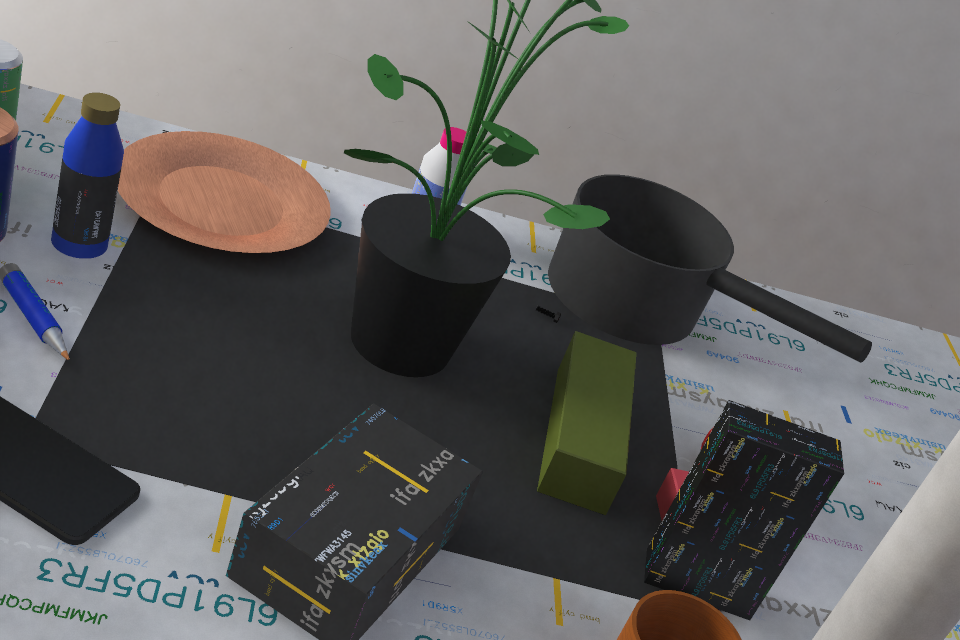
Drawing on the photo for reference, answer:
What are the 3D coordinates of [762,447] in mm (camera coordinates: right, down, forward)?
(203, 91, 916)

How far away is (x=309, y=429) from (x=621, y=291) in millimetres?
371

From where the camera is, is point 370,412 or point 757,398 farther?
point 757,398

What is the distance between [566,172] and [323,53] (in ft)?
1.131

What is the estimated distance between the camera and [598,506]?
1.049 m

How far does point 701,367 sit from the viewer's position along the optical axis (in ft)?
4.203

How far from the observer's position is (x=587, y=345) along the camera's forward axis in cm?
115.7

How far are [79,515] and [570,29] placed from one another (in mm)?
506

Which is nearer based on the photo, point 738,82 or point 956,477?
point 956,477

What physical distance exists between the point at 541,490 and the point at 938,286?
3.065 feet

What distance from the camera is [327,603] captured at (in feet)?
2.765

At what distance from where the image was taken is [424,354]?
3.619 ft

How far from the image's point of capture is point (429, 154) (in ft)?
4.180

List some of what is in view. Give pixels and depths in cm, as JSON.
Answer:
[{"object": "bottle", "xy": [89, 180], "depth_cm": 106.8}, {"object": "marker", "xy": [33, 308], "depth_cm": 101.6}]

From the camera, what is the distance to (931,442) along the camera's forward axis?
130.2 cm

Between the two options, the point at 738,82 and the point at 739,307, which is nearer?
the point at 739,307

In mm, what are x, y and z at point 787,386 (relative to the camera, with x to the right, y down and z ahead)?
(314, 68, 1302)

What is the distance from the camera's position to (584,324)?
127.7cm
